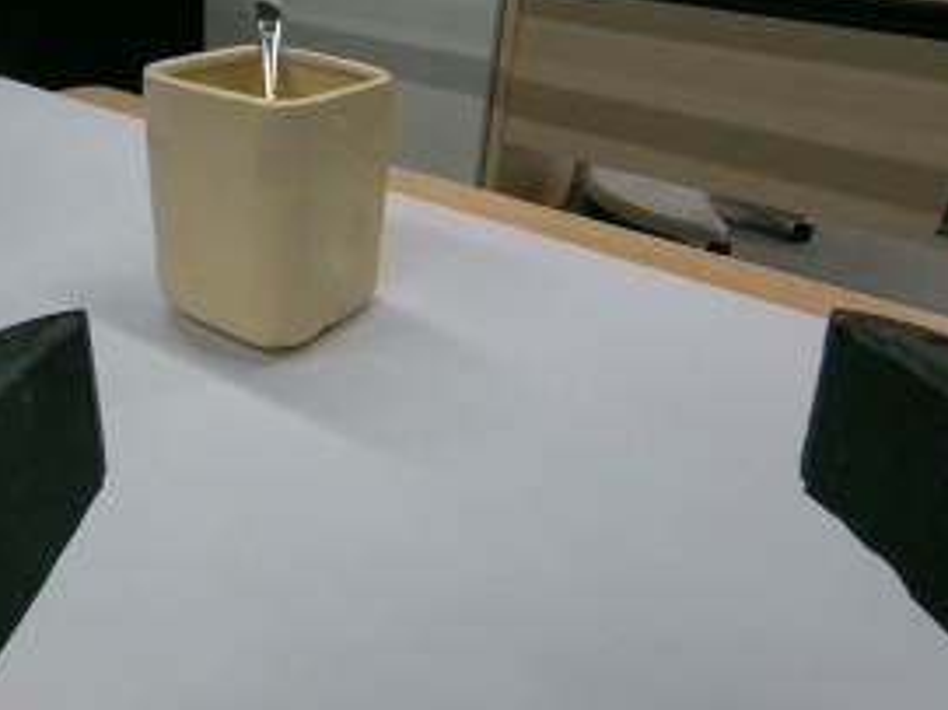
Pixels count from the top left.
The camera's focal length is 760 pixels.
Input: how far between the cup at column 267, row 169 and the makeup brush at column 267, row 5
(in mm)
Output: 107
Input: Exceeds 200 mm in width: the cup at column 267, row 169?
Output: no
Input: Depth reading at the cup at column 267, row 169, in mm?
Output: 277
